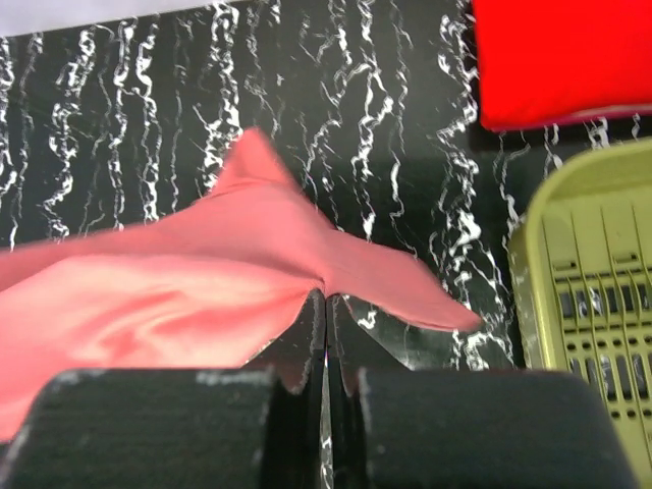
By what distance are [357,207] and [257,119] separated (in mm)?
193

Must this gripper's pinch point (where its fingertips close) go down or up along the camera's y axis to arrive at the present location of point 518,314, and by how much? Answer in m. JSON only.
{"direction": "down", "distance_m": 0.055}

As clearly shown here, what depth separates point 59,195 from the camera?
0.619 m

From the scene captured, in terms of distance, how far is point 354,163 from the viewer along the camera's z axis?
21.01 inches

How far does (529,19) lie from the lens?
445 mm

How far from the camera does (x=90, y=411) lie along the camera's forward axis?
0.106 ft

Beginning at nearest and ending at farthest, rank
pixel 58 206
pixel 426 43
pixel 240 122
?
pixel 426 43 → pixel 240 122 → pixel 58 206

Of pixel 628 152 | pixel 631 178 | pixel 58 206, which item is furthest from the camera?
pixel 58 206

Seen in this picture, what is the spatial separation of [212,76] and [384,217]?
330 mm

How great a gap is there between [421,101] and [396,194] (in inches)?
5.01

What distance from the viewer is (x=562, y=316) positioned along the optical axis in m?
0.453

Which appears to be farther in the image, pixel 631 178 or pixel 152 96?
pixel 152 96

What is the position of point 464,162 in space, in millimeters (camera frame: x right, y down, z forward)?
(171, -110, 507)

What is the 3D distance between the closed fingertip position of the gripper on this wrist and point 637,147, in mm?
314

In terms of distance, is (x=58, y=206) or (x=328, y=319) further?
(x=58, y=206)

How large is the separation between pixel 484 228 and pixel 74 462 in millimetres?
513

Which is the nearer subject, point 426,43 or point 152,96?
point 426,43

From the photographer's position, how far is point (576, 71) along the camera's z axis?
1.410ft

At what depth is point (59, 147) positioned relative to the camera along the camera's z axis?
627mm

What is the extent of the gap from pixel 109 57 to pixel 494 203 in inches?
24.33

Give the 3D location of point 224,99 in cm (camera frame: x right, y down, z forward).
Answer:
(-15.3, -21.8, 57.8)

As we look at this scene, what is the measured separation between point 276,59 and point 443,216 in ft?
1.063

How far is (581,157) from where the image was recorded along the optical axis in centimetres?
32.2

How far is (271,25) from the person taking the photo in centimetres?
57.3

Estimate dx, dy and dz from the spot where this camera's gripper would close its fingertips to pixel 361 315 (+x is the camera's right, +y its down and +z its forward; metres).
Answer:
(0.042, 0.067, 0.368)

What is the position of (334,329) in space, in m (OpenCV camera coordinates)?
(0.001, 0.021, 0.106)

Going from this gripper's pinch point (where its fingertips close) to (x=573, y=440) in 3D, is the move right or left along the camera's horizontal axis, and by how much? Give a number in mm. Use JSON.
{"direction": "right", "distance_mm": 21}
